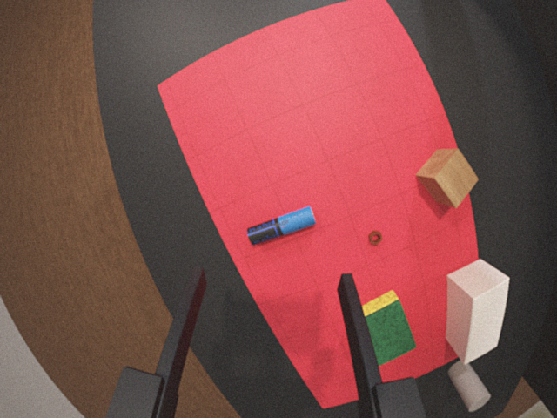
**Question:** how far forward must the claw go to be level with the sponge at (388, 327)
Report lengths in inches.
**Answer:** 1.7 inches

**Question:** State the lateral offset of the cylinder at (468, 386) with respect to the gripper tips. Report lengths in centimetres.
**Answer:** 28.6 centimetres to the right

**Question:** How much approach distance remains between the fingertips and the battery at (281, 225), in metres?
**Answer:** 0.095 metres

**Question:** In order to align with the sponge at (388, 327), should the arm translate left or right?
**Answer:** Right

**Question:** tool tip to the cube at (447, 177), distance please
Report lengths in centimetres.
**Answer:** 17.7 centimetres

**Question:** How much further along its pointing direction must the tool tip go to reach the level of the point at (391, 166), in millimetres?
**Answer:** 122 millimetres

